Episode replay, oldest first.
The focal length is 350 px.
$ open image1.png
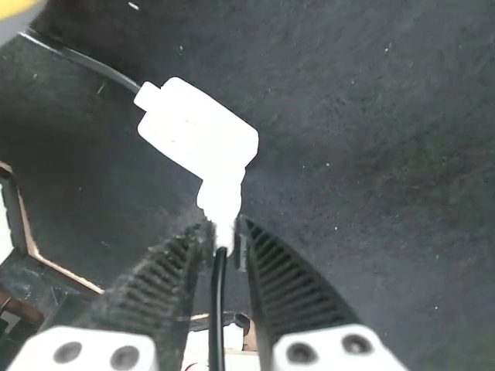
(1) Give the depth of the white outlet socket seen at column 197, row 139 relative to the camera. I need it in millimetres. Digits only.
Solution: 146
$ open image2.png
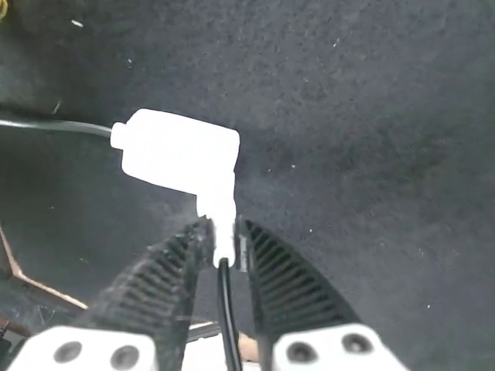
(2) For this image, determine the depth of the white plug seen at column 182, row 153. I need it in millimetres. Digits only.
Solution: 145
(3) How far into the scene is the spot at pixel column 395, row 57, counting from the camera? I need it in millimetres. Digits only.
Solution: 143
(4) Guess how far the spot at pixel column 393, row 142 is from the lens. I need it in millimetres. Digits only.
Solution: 160
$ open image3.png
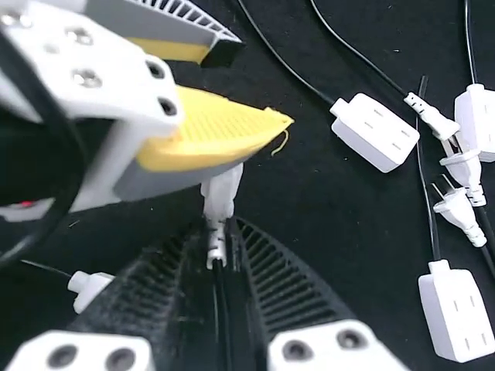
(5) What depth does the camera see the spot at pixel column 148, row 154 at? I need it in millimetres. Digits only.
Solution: 77
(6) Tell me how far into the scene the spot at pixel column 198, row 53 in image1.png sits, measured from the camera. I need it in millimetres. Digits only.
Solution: 151
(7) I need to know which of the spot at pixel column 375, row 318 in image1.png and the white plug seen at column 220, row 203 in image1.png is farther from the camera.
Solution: spot at pixel column 375, row 318 in image1.png
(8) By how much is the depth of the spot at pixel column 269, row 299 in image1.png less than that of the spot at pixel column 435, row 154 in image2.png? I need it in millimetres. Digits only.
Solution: 71
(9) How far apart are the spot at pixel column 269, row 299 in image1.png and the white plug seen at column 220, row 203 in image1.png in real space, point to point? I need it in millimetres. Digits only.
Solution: 54
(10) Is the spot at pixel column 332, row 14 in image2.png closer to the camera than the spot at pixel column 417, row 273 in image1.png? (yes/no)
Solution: Yes.
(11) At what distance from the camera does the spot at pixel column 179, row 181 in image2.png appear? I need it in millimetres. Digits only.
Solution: 148
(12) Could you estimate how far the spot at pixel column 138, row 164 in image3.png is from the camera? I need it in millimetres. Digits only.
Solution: 79
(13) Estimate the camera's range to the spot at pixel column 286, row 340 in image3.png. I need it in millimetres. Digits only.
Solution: 74
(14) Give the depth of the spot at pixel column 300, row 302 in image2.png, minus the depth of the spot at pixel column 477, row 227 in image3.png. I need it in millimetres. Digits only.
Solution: -140
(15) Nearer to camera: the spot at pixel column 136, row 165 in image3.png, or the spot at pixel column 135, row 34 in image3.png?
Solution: spot at pixel column 136, row 165 in image3.png
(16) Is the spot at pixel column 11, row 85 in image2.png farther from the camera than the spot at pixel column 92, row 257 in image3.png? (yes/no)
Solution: No.
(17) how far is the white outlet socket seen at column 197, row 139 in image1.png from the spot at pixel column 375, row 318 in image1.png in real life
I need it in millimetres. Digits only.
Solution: 168
